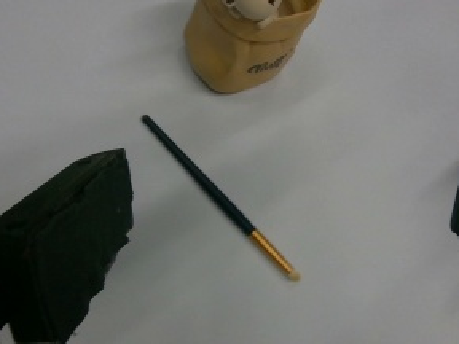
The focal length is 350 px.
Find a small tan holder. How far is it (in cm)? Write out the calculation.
Position in the image: (239, 53)
Edge pixels: (187, 27), (305, 27)
Size in pixels = 305 - 187 = 118 px
True size ≈ 8.2 cm
Distance = focal length · true size / size in pixels = 350 · 8.2 / 118 = 24.3 cm
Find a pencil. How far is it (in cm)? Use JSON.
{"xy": [211, 188], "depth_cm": 23.1}
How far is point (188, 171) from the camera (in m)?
0.234
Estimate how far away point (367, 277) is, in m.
0.243
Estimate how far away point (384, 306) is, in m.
0.239
